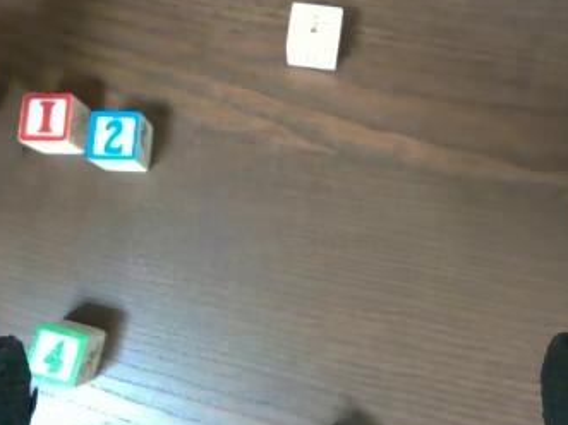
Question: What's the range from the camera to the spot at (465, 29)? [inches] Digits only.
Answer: 13.8

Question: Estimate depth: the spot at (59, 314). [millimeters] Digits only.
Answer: 335

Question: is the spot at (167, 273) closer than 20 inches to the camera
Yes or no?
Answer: Yes

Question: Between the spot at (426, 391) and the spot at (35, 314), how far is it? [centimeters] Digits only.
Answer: 23.3

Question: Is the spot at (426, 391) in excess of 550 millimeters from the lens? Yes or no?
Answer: No

